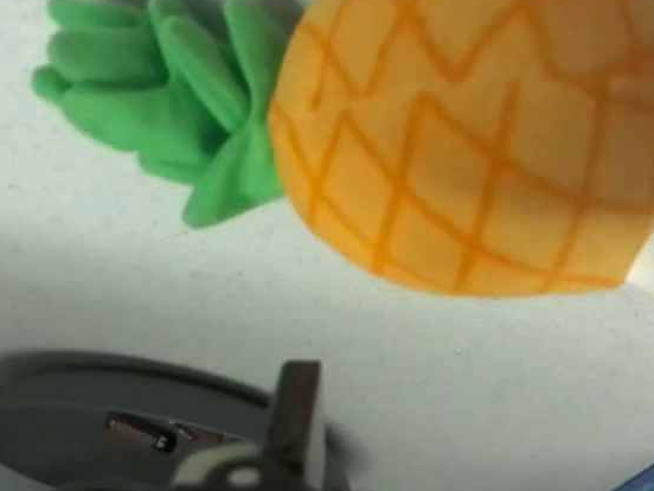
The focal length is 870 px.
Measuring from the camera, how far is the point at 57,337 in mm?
486

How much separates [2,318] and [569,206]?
373mm

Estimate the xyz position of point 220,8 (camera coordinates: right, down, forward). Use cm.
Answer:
(-2.9, -6.6, 25.0)

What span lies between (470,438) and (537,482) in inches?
3.04

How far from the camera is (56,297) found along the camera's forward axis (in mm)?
439

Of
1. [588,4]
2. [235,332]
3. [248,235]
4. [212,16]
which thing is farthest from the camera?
[235,332]

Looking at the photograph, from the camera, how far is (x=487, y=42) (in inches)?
6.96

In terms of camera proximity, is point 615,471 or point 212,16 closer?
point 212,16

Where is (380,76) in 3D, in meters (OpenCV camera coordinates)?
(0.012, -0.036, 0.185)

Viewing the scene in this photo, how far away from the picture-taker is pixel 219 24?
0.255 metres

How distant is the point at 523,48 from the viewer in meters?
0.175

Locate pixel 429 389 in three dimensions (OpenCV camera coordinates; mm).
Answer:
(55, 76, 454)

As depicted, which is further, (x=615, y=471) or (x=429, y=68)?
(x=615, y=471)

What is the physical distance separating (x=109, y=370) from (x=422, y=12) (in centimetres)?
36.2

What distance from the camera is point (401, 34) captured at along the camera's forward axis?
0.603ft

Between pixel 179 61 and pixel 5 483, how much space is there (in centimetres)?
52.2

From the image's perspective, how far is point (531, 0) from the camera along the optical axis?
17.7cm

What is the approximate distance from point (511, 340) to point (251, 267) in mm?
122

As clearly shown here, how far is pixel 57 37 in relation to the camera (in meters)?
0.255

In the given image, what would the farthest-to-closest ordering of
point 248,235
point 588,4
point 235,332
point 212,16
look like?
point 235,332 → point 248,235 → point 212,16 → point 588,4

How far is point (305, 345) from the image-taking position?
1.428 feet

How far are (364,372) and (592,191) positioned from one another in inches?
11.19

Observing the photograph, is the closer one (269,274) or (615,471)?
(269,274)
